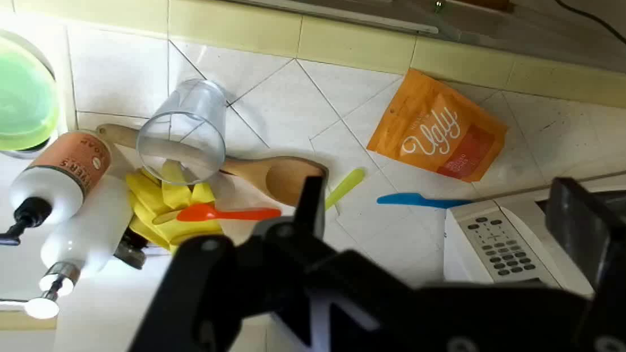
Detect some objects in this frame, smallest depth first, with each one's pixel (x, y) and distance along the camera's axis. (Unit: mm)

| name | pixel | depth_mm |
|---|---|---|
| clear glass cup | [183, 143] | 435 |
| red plastic spoon | [199, 212] | 561 |
| wooden spoon | [282, 179] | 597 |
| orange snack pouch | [428, 124] | 607 |
| green plastic utensil | [357, 175] | 640 |
| blue plastic knife | [412, 199] | 680 |

